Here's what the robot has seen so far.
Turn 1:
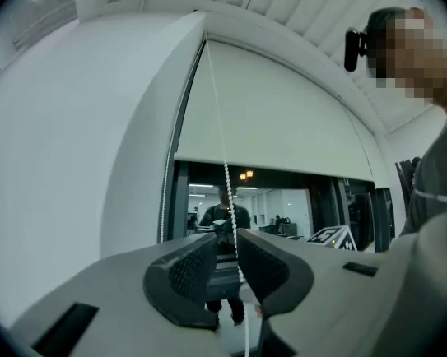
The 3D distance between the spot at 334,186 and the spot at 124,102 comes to 0.933 m.
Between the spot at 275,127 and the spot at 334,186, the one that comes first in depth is the spot at 275,127.
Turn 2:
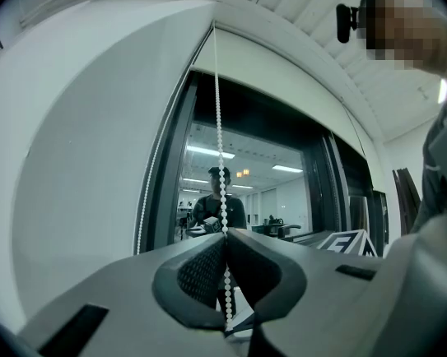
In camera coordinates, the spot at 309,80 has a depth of 0.753 m.
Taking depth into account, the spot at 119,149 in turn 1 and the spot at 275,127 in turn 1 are 0.515 m apart.
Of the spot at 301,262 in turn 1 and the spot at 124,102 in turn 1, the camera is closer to the spot at 301,262 in turn 1.
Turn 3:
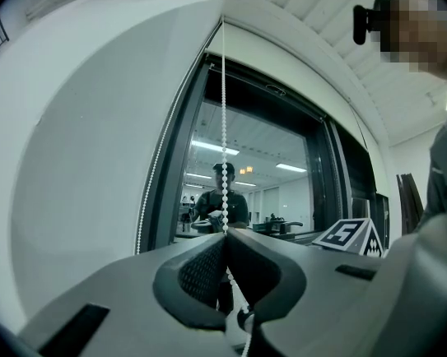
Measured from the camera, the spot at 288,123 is 0.701 m away.
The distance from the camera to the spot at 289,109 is 0.601 m.
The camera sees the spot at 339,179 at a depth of 0.550 m.
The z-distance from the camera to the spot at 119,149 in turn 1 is 0.102 m.
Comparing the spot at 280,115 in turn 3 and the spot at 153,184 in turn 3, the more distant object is the spot at 280,115 in turn 3.
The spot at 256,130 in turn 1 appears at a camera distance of 0.426 m.
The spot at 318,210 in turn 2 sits 0.625 m from the camera.
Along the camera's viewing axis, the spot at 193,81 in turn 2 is 0.411 m out.
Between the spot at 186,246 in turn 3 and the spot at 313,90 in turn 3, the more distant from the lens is the spot at 313,90 in turn 3.
